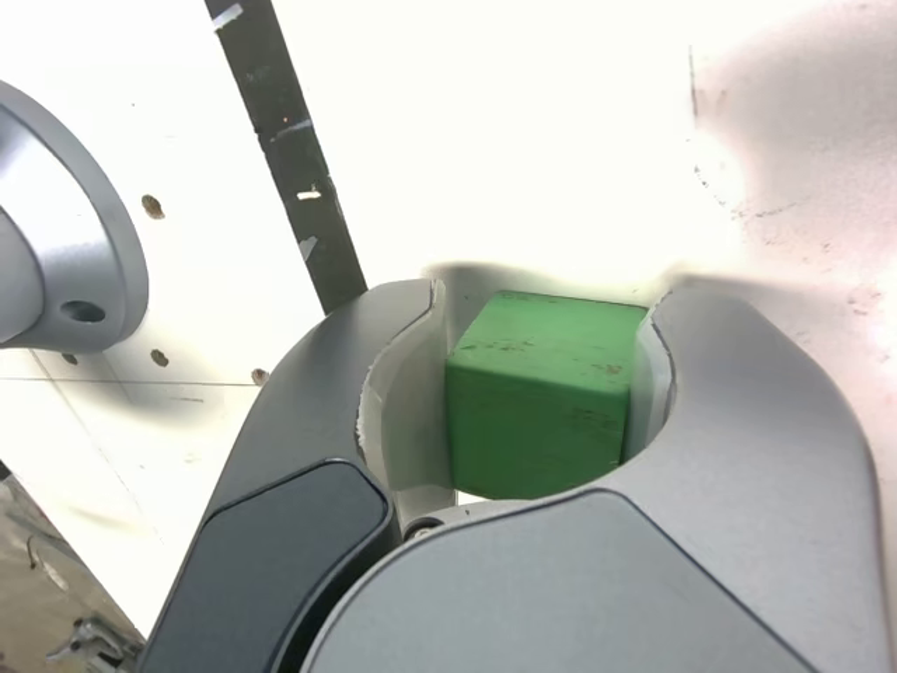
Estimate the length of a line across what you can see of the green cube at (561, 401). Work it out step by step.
Physical span ≈ 3.7 cm
Edge pixels: (446, 388), (625, 409)
Span in the image = √((625 - 446)² + (409 - 388)²) = 180 px
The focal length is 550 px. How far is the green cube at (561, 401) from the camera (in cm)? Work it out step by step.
Depth = focal length × physical span / span in the image = 550 × 3.7 / 180 = 11.3 cm
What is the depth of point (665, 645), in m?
0.048
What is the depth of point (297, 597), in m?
0.059
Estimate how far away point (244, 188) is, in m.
0.164
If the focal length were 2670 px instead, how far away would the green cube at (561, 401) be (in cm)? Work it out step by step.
Depth = focal length × physical span / span in the image = 2670 × 3.7 / 180 = 54.9 cm
